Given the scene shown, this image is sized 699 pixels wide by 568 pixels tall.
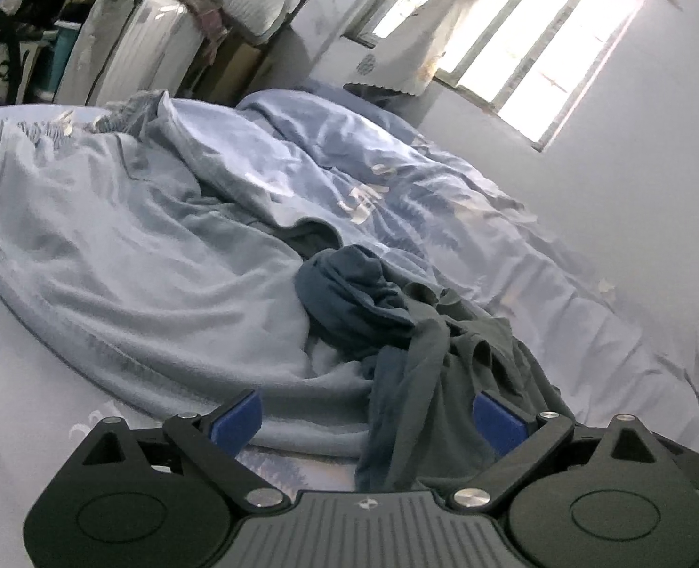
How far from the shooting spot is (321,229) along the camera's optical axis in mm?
448

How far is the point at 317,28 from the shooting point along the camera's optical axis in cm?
120.8

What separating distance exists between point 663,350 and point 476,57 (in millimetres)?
1305

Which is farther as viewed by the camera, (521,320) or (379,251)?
(521,320)

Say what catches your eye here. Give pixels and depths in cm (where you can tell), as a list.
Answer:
- dark blue garment (348, 300): 30.5 cm
- crumpled grey-green garment (465, 357): 27.6 cm
- bright window (536, 51)
- rumpled pale blue duvet (136, 263): 26.8 cm

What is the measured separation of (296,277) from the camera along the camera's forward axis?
1.156ft

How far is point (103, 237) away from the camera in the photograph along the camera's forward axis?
25.5 centimetres

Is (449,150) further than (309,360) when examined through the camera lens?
Yes

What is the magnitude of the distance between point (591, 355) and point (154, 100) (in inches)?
41.47

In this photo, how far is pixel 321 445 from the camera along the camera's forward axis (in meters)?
0.22

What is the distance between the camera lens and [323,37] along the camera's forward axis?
1.22m

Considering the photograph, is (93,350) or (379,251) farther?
(379,251)

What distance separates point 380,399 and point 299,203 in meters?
0.43

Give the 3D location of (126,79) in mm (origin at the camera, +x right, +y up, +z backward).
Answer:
(-648, 604, -738)

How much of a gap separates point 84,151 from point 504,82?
1.44 metres

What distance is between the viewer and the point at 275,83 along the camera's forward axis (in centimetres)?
129.1

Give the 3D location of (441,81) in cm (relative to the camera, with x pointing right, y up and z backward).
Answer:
(34.6, 79.9, -118.4)

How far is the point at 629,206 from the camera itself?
3.360 ft
